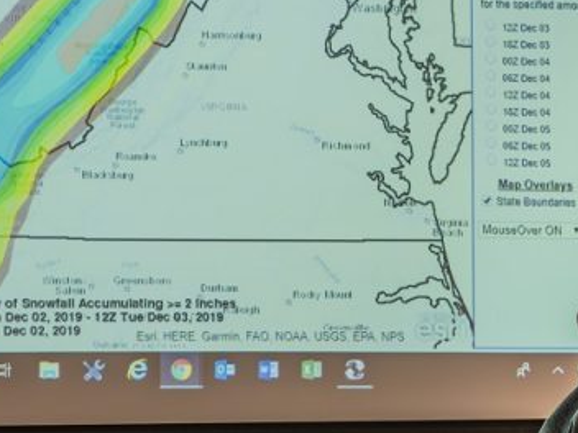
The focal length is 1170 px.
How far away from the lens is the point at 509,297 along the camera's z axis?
2.58 metres

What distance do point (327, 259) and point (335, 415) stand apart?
1.10 feet

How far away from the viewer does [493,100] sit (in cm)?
257

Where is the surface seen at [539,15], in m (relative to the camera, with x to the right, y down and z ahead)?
(0.54, -0.44, 2.58)

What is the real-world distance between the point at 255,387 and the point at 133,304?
314 mm

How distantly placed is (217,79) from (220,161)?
0.57ft

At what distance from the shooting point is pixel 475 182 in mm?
2561

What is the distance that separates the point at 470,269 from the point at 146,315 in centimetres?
70

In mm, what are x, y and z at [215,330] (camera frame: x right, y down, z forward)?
(-155, 241, 2477)

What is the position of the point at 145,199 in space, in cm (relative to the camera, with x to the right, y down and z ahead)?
(-30, -4, 245)

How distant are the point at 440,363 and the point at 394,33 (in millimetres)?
717

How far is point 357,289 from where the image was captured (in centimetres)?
252

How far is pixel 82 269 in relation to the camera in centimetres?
243

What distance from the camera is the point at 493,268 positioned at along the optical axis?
257 cm

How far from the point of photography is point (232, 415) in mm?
2494

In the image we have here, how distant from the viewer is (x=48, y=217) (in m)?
2.42

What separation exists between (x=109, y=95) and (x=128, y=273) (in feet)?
1.24

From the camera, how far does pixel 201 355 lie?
8.14ft
